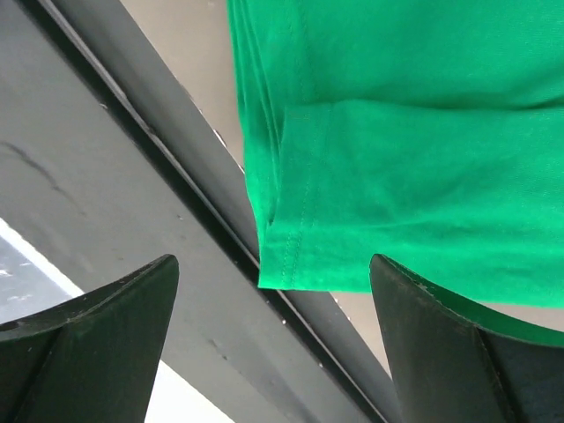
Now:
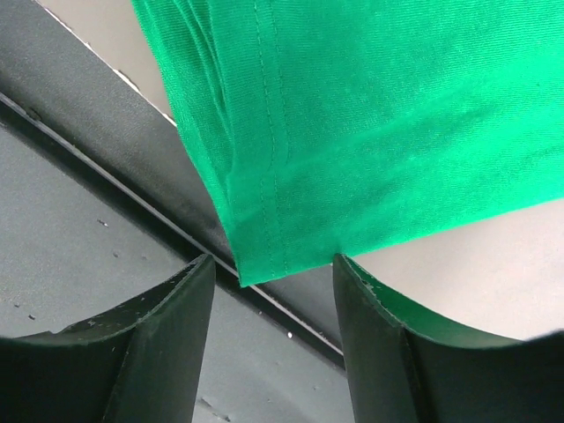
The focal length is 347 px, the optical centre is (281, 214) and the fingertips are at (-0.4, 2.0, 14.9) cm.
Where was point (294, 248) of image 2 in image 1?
[301, 276]
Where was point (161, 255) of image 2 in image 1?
[213, 246]
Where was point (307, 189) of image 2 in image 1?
[322, 242]
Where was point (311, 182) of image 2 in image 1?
[326, 239]
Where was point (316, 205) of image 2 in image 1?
[326, 254]
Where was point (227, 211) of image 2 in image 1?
[263, 237]
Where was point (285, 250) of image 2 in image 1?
[294, 275]
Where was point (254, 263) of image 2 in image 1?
[270, 276]
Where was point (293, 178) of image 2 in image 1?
[314, 233]
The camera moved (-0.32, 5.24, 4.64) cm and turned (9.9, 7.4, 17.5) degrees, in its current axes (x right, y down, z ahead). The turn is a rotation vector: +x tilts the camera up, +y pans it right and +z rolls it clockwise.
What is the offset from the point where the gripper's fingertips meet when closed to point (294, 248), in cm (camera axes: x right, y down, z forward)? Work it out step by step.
In image 1: (301, 276)
Lens distortion: small
Without the rotation = (301, 276) rotated by (-9.9, -7.4, -17.5) degrees = (285, 337)
Disparity in y = 337 - 248 = 89 px
Pixels from centre = 337 - 214 = 123 px
Depth = (focal length × move down - pixels from centre × move ahead) / disparity = (347 × 5.24 - 123 × 4.64) / 89 = (1818.28 - 570.72) / 89 = 1247.56 / 89 = 14.0 cm
Right of the camera = (x - centre x) × depth / focal length = (294 - 281) × 14.0 / 347 = 0.5 cm
Down from the camera = (y - centre y) × depth / focal length = (248 - 214) × 14.0 / 347 = 1.4 cm
Offset = (right, down, depth) - fingertips = (0.5, 1.4, 14.0) - (-0.4, 2.0, 14.9) = (0.9, -0.6, -0.9) cm
Is that point where the fingertips would close? maybe
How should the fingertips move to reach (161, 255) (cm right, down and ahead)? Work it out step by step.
In image 1: (213, 246)
Lens distortion: small
Without the rotation = (213, 246) rotated by (-9.9, -7.4, -17.5) degrees = (186, 337)
Disparity in y = 337 - 255 = 82 px
Pixels from centre = 337 - 214 = 123 px
Depth = (focal length × move down - pixels from centre × move ahead) / disparity = (347 × 5.24 - 123 × 4.64) / 82 = (1818.28 - 570.72) / 82 = 1247.56 / 82 = 15.2 cm
Right of the camera = (x - centre x) × depth / focal length = (161 - 281) × 15.2 / 347 = -5.3 cm
Down from the camera = (y - centre y) × depth / focal length = (255 - 214) × 15.2 / 347 = 1.8 cm
Offset = (right, down, depth) - fingertips = (-5.3, 1.8, 15.2) - (-0.4, 2.0, 14.9) = (-4.9, -0.2, 0.3) cm
Is that point where the fingertips would close? maybe
